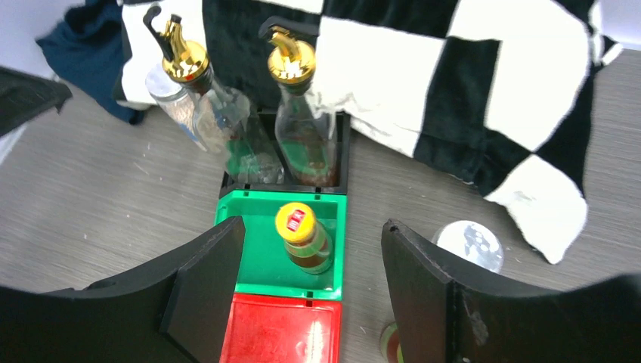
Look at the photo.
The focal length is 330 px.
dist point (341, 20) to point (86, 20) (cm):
52.9
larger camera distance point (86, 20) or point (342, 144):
point (86, 20)
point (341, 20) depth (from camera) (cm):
35.7
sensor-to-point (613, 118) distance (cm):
47.4
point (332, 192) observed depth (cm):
39.4
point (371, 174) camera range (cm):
48.1
